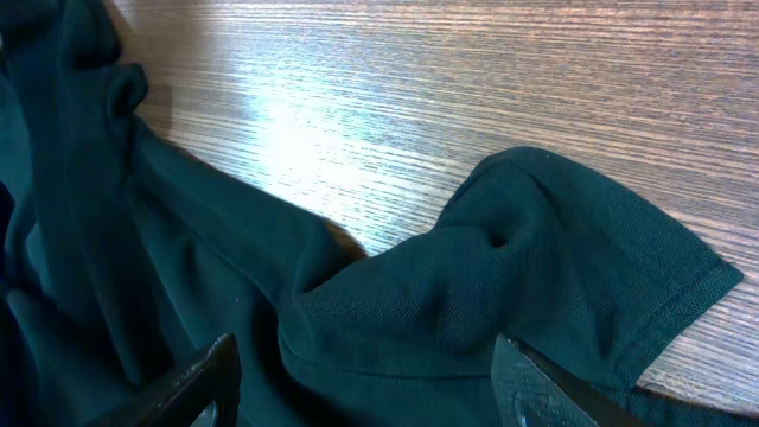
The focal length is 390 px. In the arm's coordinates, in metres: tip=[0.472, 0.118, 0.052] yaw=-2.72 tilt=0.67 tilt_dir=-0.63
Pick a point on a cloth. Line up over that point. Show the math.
Cloth: pixel (161, 259)
Spot straight below the gripper: (426, 326)
Gap right in the picture ≈ -0.143 m
Gap up in the picture ≈ 0.025 m
Picture right, in the arm's axes = (cos(yaw), sin(yaw)) = (cos(-2.72), sin(-2.72)) = (-0.912, -0.409)
Picture up, in the arm's axes = (-sin(yaw), cos(yaw)) = (0.409, -0.912)
Move = gap right * picture right + gap up * picture up = -0.143 * (-0.912, -0.409) + 0.025 * (0.409, -0.912) = (0.141, 0.036) m
Goal = tip + move = (0.472, 0.118) + (0.141, 0.036) = (0.613, 0.154) m
Length of the move = sqrt(0.141^2 + 0.036^2) = 0.146 m
Lined up already (within 0.02 m)? 0.146 >= 0.02, so no
